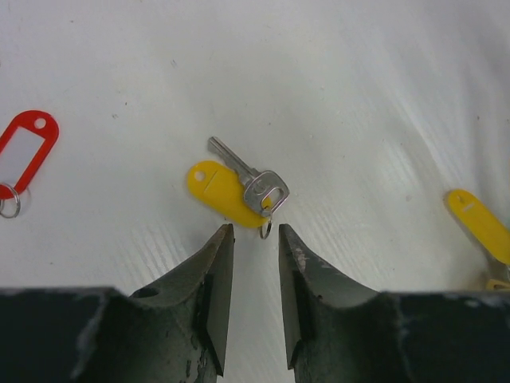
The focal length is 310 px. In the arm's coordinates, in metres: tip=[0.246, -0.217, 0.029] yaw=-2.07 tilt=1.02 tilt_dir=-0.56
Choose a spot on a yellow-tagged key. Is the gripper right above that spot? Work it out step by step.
Yellow-tagged key: pixel (239, 185)
Spot straight below the gripper: (252, 231)
Gap right in the image: about -0.007 m
Gap up in the image: about 0.025 m
Image right, in the arm's axes = (cos(yaw), sin(yaw)) = (cos(-2.07), sin(-2.07)) = (-0.479, -0.878)
Image up, in the arm's axes = (-sin(yaw), cos(yaw)) = (0.878, -0.479)
Move = gap right * image right + gap up * image up = -0.007 * (-0.479, -0.878) + 0.025 * (0.878, -0.479) = (0.025, -0.006) m
Goal = tip + move = (0.246, -0.217) + (0.025, -0.006) = (0.271, -0.223) m
Distance to move = sqrt(0.025^2 + (-0.006)^2) = 0.026 m
Lined up (within 0.02 m)? 0.026 >= 0.02, so no
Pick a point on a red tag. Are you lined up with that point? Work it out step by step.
Red tag: pixel (25, 152)
Spot straight below the gripper: (252, 231)
Gap right in the image: about -0.116 m
Gap up in the image: about 0.042 m
Image right, in the arm's axes = (cos(yaw), sin(yaw)) = (cos(-2.07), sin(-2.07)) = (-0.479, -0.878)
Image up, in the arm's axes = (-sin(yaw), cos(yaw)) = (0.878, -0.479)
Move = gap right * image right + gap up * image up = -0.116 * (-0.479, -0.878) + 0.042 * (0.878, -0.479) = (0.092, 0.082) m
Goal = tip + move = (0.246, -0.217) + (0.092, 0.082) = (0.338, -0.135) m
Distance to move = sqrt(0.092^2 + 0.082^2) = 0.123 m
Lined up (within 0.02 m)? 0.123 >= 0.02, so no
